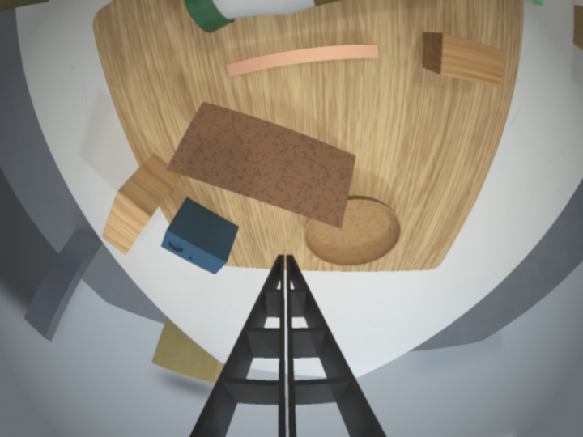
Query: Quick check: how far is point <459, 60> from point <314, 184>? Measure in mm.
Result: 120
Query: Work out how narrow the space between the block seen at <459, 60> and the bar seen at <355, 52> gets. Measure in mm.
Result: 31
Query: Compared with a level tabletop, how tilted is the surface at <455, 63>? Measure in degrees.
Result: 0
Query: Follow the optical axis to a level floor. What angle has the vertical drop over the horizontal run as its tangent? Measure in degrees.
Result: 45
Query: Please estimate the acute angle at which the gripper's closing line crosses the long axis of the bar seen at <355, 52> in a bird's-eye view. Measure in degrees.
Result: 11
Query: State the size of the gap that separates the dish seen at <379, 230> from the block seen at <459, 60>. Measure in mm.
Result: 104
